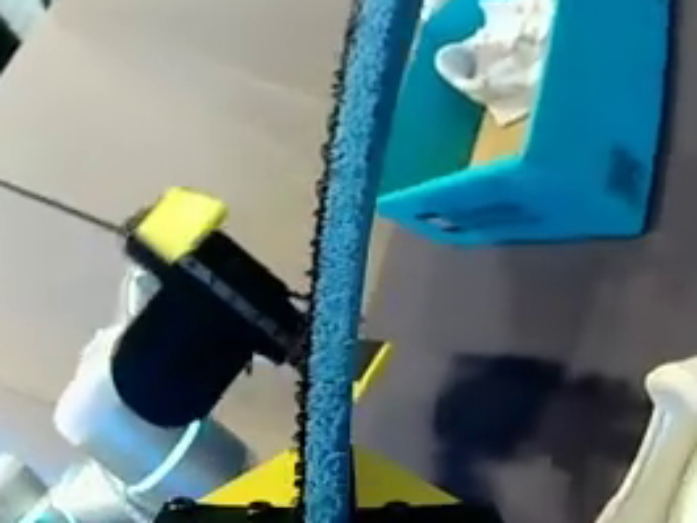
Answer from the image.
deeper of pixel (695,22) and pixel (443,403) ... Pixel (443,403).
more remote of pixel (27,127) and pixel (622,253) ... Pixel (27,127).
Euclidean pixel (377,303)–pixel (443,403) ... 32 centimetres.
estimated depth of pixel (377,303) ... 93 centimetres.
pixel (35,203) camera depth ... 147 centimetres.
